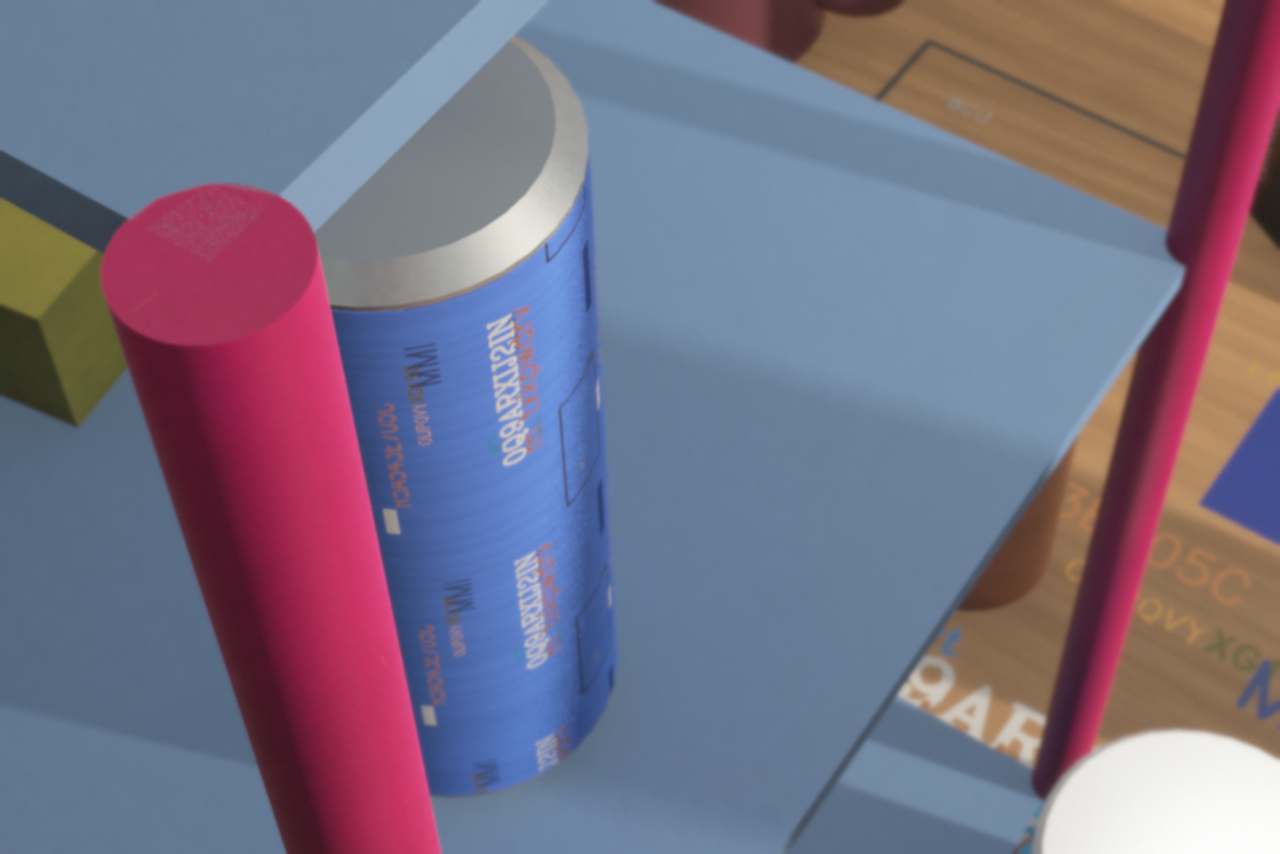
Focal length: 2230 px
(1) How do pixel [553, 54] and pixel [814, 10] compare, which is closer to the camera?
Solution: Pixel [553, 54].
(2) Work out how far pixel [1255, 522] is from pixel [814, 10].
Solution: 24.9 centimeters.
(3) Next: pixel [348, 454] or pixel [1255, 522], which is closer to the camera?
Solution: Pixel [348, 454].
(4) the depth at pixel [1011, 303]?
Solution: 43.8 centimeters.
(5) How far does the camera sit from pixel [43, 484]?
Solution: 41.6 centimeters.
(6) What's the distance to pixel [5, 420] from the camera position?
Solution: 42.5 centimeters.
